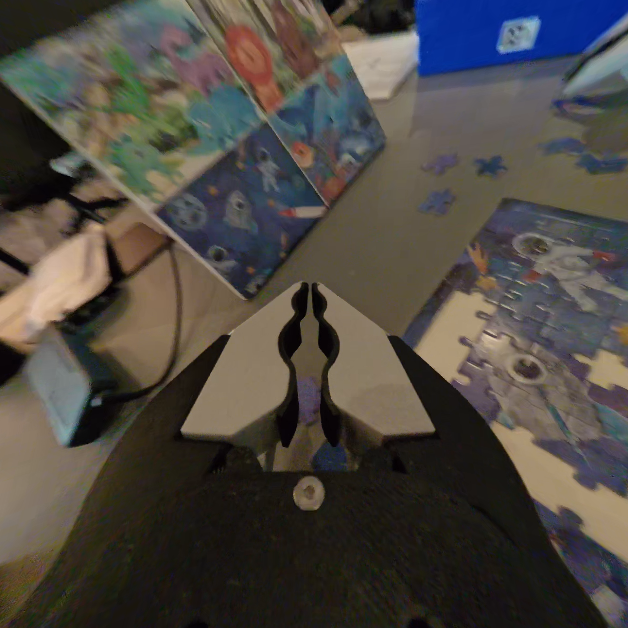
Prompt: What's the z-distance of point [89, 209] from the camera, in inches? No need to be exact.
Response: 66

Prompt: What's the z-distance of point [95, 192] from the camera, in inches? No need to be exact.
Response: 90

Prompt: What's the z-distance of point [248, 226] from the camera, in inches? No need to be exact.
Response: 10

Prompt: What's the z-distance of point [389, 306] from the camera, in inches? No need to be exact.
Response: 9

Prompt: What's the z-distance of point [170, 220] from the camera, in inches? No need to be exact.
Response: 9

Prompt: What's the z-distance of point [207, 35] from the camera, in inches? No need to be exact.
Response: 9

